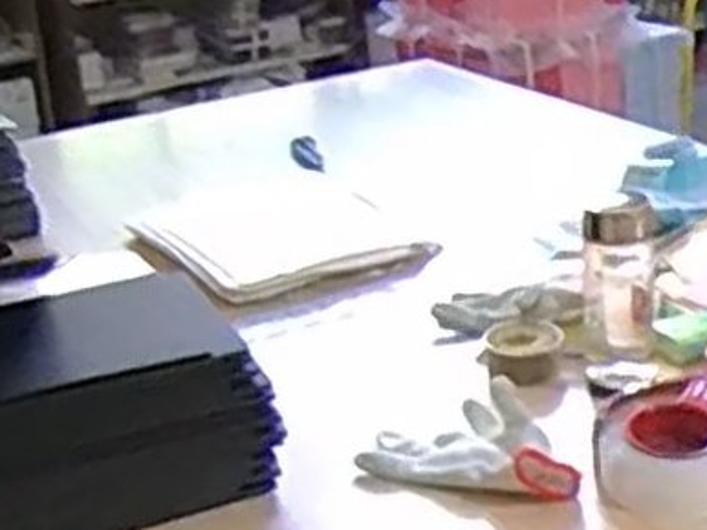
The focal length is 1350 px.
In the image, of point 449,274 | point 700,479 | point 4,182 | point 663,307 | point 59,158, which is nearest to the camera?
point 700,479

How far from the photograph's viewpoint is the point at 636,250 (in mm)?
1259

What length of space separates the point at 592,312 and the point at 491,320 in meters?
0.126

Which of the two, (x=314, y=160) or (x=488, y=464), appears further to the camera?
(x=314, y=160)

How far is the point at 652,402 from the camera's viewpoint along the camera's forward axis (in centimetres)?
114.5

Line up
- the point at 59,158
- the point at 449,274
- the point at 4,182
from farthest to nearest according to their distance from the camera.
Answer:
the point at 59,158, the point at 4,182, the point at 449,274

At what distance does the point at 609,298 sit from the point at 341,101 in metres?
1.619

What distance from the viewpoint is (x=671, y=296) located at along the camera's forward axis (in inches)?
56.46

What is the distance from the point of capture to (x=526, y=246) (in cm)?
162.5

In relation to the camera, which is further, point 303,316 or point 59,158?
point 59,158

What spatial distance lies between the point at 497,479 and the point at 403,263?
51.9 centimetres

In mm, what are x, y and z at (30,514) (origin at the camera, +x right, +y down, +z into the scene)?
(-257, 198, 1085)

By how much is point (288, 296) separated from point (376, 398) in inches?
11.07

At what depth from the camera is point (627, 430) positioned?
1.128m

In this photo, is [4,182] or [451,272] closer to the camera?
[451,272]

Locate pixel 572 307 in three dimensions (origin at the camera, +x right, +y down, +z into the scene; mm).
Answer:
(225, 43, 1377)

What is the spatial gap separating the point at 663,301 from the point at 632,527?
398 mm

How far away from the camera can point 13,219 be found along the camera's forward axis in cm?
185.7

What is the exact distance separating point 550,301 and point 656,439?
30.0 cm

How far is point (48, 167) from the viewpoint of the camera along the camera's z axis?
7.993 ft

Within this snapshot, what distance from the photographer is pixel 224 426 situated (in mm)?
1132

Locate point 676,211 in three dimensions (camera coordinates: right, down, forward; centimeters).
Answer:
(39.8, -6.5, 164.3)

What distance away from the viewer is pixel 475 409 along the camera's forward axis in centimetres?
122.2
